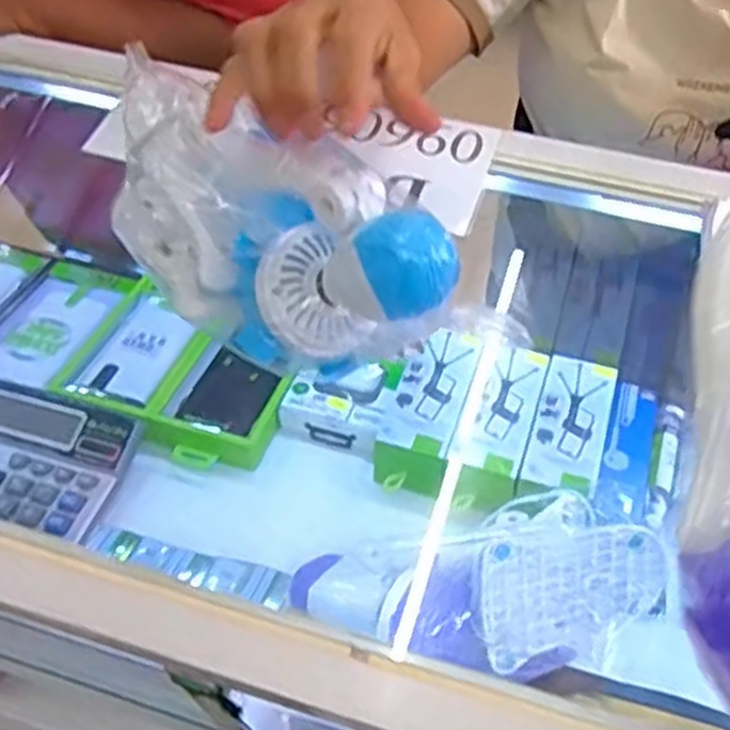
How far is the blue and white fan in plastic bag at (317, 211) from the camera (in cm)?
45.2
